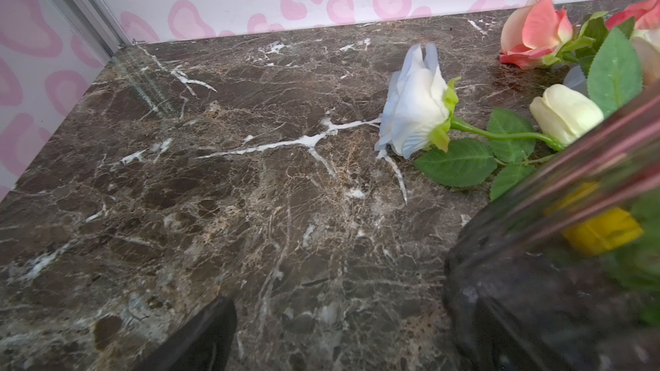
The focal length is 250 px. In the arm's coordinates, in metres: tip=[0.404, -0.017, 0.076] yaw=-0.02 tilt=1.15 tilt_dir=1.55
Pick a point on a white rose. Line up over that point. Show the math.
White rose: at (568, 115)
Where the gripper would land: (353, 336)
Offset right in the image ≈ 0.148 m
Offset up in the image ≈ 0.114 m
Image right, in the arm's axes = (cos(yaw), sin(yaw)) = (cos(-0.02), sin(-0.02)) = (1.000, -0.020)
Image up, in the arm's axes = (-sin(yaw), cos(yaw)) = (0.020, 1.000)
Move = offset right * image right + offset up * image up = 0.148 * (1.000, -0.020) + 0.114 * (0.020, 1.000) = (0.150, 0.111) m
Target = tip + move = (0.404, -0.017) + (0.150, 0.111) = (0.554, 0.094) m
Distance to move = sqrt(0.150^2 + 0.111^2) = 0.187 m
Lined up before the move (within 0.02 m)? 0.187 >= 0.02, so no
